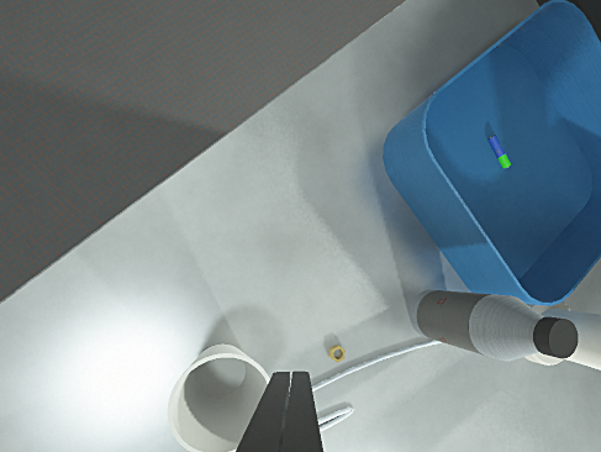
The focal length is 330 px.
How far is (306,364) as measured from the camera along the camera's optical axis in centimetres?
34.2

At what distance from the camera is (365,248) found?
37.7cm

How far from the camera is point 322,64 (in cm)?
39.5

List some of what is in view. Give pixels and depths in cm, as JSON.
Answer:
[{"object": "bin", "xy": [548, 148], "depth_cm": 46.2}, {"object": "bottle", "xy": [491, 325], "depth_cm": 26.6}, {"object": "nut", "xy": [341, 355], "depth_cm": 34.8}, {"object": "battery", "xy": [499, 152], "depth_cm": 42.9}, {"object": "cup", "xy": [216, 400], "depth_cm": 30.4}]

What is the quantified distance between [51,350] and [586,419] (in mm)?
666

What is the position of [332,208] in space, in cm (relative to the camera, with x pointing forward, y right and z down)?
(37.4, 3.7, -1.8)

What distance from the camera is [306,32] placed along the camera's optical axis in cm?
146.2

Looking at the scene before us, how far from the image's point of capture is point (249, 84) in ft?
4.50

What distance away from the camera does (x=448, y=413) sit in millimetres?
374

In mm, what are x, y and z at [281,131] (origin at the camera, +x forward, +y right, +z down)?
(372, -18, -98)

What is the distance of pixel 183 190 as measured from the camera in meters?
0.34

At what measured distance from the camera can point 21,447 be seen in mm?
275
